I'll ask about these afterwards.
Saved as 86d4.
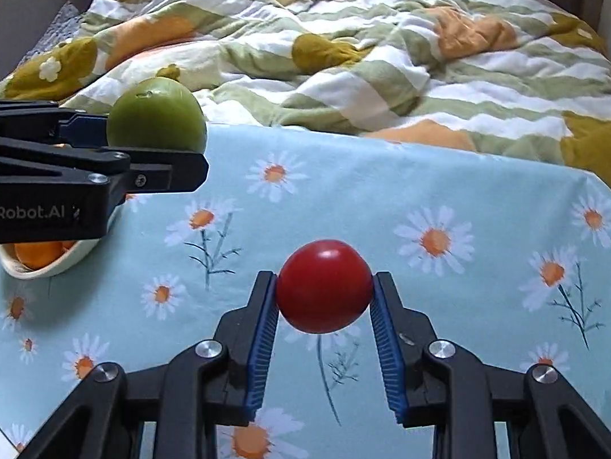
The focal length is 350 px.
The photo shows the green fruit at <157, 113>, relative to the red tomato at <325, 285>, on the left.
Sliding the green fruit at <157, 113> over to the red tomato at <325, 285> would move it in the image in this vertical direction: down.
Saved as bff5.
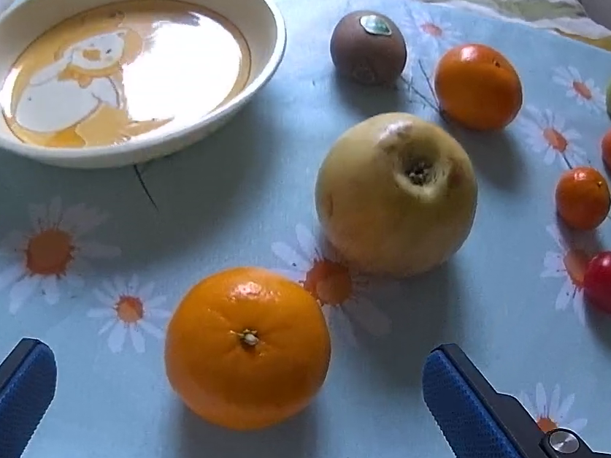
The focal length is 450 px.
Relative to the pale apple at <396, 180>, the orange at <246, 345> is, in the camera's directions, 57 millimeters to the left, 53 millimeters down and 26 millimeters back.
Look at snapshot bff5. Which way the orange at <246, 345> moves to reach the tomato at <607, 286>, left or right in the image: right.
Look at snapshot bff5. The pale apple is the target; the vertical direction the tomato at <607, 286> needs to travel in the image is up.
